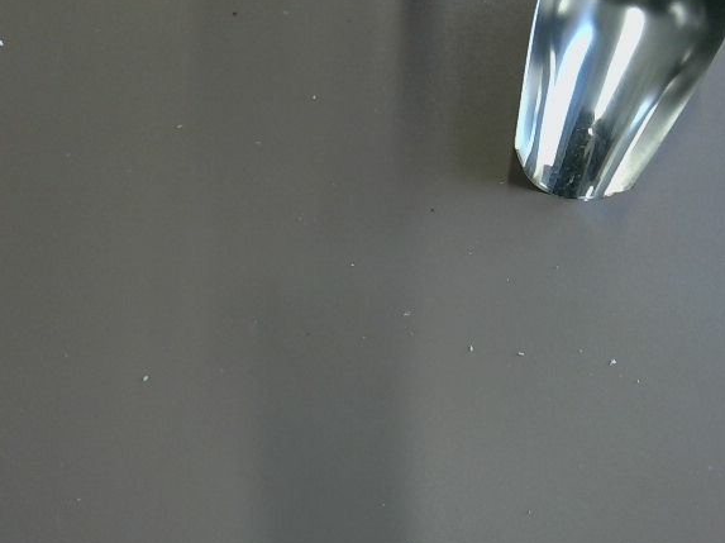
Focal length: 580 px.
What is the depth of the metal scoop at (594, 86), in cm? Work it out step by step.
Real size ≈ 8.8 cm
Opposite edges: (524, 75), (688, 101)
Size in pixels = sqrt((688 - 524)^2 + (101 - 75)^2) = 166 px
Depth = focal length * real size / size in pixels = 580 * 8.8 / 166 = 30.7 cm
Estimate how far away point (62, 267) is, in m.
0.358
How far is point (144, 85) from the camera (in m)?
0.353
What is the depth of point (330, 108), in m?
0.345
